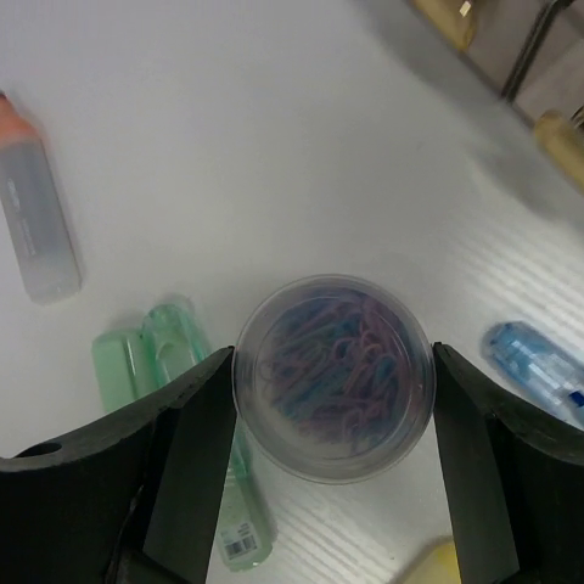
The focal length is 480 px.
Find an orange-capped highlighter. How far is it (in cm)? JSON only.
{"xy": [13, 145], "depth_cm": 22.4}
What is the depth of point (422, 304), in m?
0.208
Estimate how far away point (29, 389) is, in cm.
22.1
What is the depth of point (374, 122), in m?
0.214
